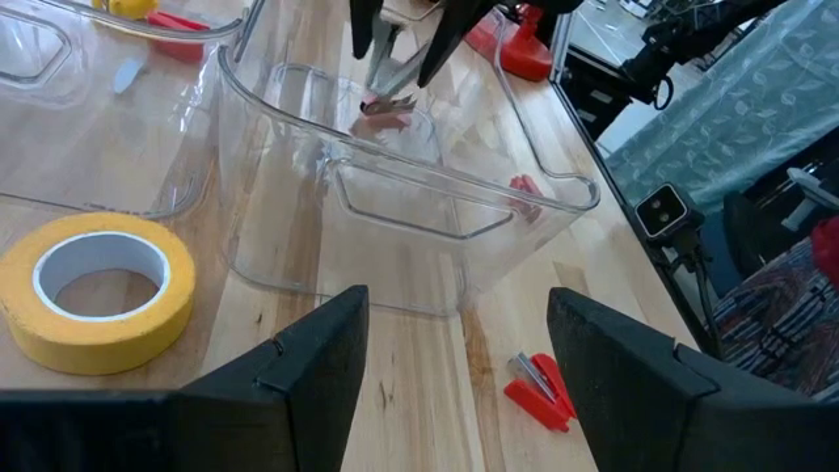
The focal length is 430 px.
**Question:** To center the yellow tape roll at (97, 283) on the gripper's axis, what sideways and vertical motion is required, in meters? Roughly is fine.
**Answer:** Left by 0.15 m / down by 0.03 m.

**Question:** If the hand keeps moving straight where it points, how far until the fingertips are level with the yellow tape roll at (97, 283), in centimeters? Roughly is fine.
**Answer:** 7 cm.

